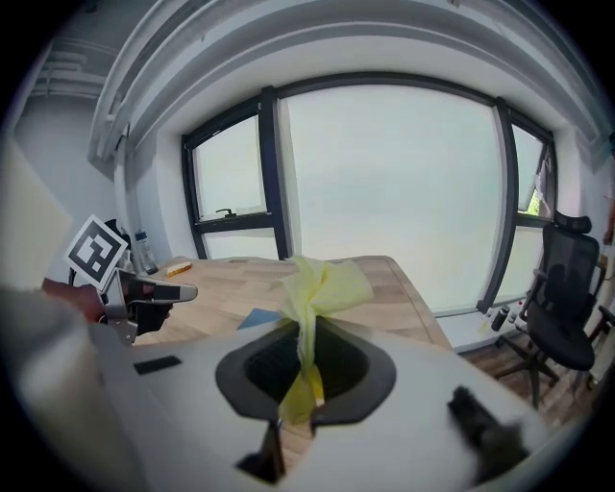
In this image, the depth of the cloth located at (323, 284) is roughly 0.09 meters.
The range from the camera to the spot at (419, 168) is 0.69 meters.
The camera is separated from the spot at (355, 327) by 0.07 meters.
The actual distance between the spot at (355, 327) and the cloth located at (323, 284) is close to 0.03 meters.
The depth of the spot at (270, 282) is 0.45 meters.
The spot at (190, 318) has a depth from the camera of 0.29 meters.
A string stretched from the spot at (323, 338) to the spot at (288, 251) would measure 0.91 meters.
